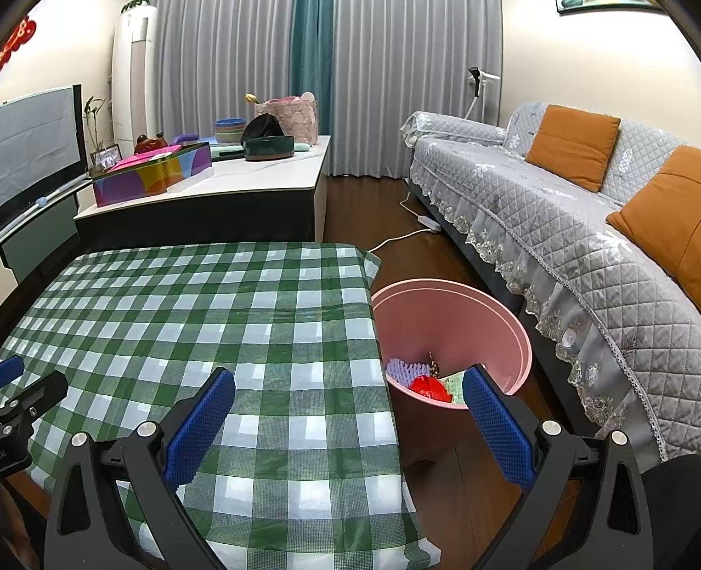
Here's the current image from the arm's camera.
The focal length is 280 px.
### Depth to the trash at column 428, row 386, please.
around 17.3 inches

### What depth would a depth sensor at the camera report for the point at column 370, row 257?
around 19.1 inches

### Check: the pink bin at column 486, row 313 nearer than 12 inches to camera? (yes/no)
no

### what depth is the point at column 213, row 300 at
around 13.4 inches

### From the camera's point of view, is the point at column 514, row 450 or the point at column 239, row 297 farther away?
the point at column 239, row 297

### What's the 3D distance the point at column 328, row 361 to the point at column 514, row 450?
around 8.6 inches

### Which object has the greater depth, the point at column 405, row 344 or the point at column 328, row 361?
the point at column 405, row 344

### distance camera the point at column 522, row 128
around 52.7 inches

